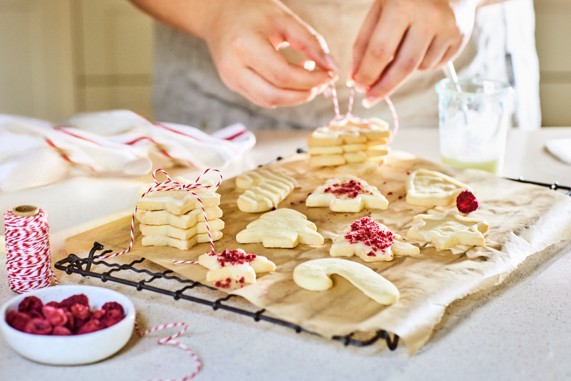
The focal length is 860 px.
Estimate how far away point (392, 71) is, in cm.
107.3
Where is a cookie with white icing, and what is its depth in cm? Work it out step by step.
Position in the image: (349, 272)
Edges: (295, 268), (397, 290)
Size in the image = √((397 − 295)² + (290 − 268)²) = 104 px
Real size ≈ 9.5 cm
Distance = focal length × real size / size in the image = 860 × 9.5 / 104 = 78.6 cm
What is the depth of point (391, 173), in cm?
109.1
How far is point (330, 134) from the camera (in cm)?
110.8
